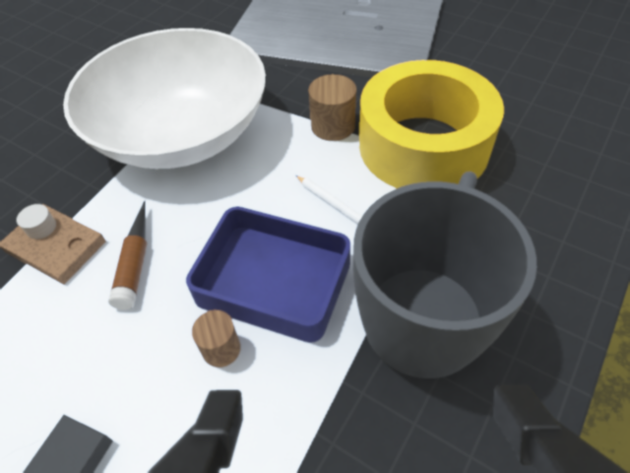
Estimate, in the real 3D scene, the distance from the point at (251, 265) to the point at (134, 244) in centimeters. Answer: 9
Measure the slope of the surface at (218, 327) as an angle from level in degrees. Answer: 0
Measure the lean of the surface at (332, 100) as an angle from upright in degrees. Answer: 87
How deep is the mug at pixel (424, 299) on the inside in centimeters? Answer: 8
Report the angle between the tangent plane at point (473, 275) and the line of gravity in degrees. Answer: 9
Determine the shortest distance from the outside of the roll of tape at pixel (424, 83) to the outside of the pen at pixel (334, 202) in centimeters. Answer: 4
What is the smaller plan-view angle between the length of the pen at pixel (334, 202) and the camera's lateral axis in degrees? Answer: 44
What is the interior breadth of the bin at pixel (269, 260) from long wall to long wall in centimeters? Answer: 7
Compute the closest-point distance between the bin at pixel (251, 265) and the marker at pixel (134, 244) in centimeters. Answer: 4
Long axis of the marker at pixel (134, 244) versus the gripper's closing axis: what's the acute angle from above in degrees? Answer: 89
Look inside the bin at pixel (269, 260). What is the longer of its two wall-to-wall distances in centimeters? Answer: 9
